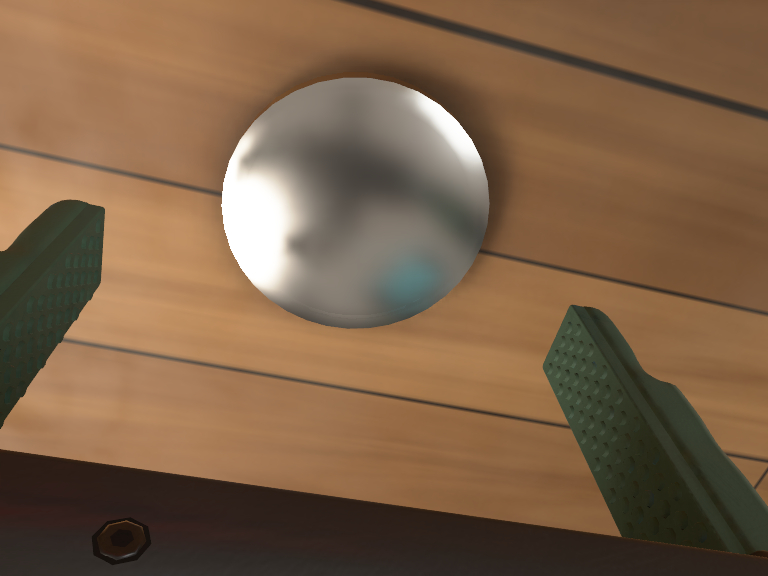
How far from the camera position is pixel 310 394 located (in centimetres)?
22.0

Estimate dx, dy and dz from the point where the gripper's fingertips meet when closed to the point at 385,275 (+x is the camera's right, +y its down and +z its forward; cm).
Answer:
(1.0, -0.5, 3.6)

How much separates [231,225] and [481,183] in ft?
0.235

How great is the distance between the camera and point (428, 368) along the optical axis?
21.8cm

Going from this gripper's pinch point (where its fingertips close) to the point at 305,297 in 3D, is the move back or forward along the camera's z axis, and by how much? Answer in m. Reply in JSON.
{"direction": "forward", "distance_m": 0.038}

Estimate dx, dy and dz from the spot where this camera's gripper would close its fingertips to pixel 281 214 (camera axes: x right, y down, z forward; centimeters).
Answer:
(-1.9, -2.2, 2.5)

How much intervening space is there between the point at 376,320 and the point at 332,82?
0.072m

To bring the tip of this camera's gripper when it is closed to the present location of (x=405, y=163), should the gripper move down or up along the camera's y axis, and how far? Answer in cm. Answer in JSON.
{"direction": "up", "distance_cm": 3.5}

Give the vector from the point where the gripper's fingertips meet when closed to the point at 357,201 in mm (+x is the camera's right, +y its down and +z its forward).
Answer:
(2, -25, 24)

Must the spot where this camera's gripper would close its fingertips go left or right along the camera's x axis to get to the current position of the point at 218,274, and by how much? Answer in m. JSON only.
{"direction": "left", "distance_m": 0.041}

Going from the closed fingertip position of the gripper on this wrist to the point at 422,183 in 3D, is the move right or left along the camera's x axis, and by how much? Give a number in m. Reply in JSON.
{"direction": "right", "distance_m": 0.020}

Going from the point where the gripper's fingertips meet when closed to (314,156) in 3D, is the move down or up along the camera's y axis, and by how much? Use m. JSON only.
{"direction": "up", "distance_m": 0.037}

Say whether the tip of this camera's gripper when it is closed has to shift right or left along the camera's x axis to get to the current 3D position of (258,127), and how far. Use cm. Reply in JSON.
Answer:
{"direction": "left", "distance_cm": 2.3}

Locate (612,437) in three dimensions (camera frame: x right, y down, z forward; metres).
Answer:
(0.046, 0.030, 0.127)

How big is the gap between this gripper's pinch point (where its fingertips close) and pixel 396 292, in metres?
0.041

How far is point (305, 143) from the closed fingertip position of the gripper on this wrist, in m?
0.044

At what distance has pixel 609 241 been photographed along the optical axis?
7.82 inches

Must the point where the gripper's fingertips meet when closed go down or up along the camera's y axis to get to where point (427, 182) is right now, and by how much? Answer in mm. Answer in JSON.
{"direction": "up", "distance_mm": 31}

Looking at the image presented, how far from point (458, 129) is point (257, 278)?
7.2cm

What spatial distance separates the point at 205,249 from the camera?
192 mm
